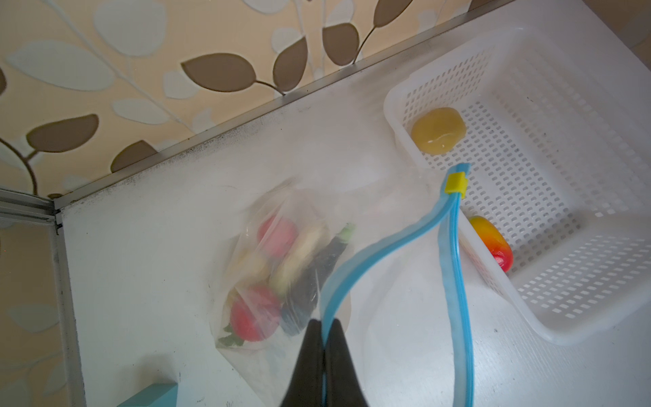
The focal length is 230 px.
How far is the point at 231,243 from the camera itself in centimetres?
39.0

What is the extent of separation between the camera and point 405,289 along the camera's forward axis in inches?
14.09

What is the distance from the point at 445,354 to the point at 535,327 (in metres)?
0.133

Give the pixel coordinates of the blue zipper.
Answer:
(370, 253)

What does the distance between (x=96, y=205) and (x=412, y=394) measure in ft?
2.020

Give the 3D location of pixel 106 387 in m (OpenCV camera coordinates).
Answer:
(-0.339, 0.266, 0.349)

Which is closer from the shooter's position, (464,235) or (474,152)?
(464,235)

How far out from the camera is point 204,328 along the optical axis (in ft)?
1.183

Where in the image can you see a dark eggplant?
[317,268]

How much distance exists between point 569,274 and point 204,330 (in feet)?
1.770

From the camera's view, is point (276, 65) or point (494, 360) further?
point (276, 65)

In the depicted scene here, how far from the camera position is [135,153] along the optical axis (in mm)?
439

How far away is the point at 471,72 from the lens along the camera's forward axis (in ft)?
1.208

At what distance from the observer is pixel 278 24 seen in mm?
350

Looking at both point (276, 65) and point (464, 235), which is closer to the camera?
point (464, 235)

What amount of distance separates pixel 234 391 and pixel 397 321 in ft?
0.865

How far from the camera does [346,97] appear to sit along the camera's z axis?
445mm

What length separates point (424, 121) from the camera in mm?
362

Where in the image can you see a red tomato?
(252,314)

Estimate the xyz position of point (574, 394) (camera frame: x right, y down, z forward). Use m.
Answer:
(0.343, 0.246, 0.311)
